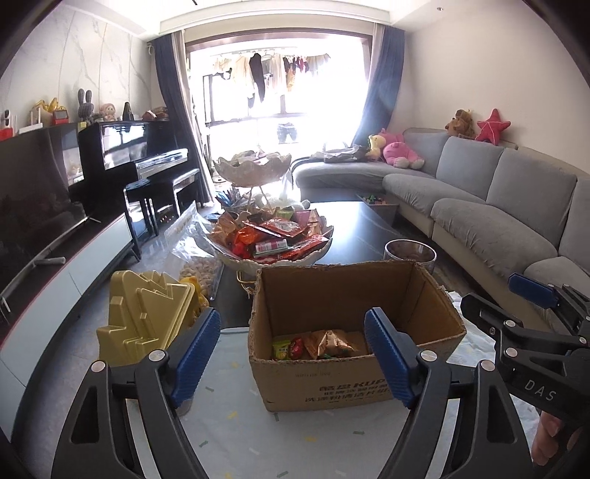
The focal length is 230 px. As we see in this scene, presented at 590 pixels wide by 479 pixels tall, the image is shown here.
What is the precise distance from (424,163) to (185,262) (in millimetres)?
2291

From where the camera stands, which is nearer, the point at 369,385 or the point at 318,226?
the point at 369,385

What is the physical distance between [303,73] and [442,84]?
194.7cm

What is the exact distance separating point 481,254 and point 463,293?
1.026 ft

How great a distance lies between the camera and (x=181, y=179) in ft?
5.958

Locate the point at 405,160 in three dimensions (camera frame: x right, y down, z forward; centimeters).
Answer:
(109.9, -87.8, 188.5)

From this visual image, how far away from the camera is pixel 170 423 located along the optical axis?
0.147ft

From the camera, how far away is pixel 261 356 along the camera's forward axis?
23.9 centimetres

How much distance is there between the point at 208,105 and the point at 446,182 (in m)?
3.915

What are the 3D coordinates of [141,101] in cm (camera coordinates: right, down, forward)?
(-174.7, -172.9, 175.7)

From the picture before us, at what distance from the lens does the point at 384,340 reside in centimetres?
9.0

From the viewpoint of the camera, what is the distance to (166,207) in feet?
6.441

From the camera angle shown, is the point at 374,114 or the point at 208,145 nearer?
the point at 374,114

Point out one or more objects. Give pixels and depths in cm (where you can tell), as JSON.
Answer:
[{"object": "white scalloped bowl", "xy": [273, 262]}, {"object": "grey sofa", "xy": [498, 206]}, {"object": "gold tree-shaped container", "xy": [147, 317], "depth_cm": 23.8}, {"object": "open cardboard box", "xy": [325, 387], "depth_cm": 20.9}]

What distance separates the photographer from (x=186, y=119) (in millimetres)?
2019

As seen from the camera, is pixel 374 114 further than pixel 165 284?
Yes

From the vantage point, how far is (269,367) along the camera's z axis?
184 mm

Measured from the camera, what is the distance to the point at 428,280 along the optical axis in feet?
0.887
